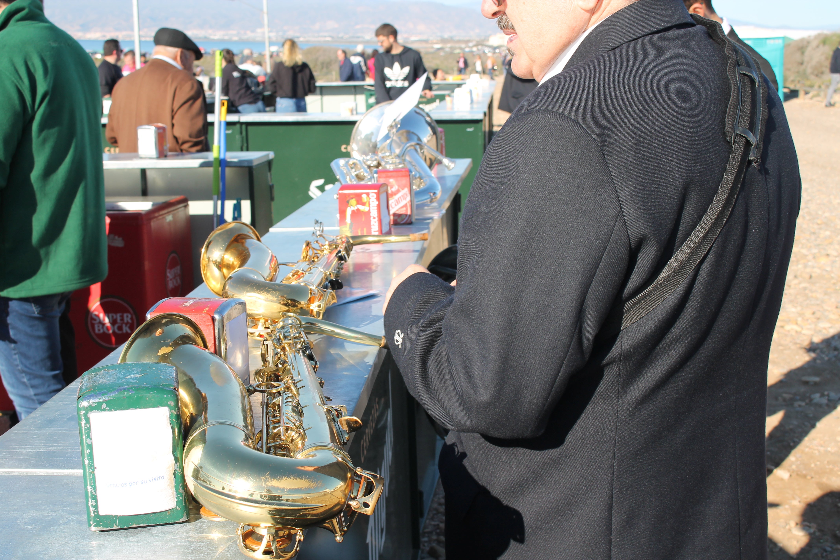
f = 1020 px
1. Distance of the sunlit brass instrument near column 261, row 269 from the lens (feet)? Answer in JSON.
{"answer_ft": 6.2}
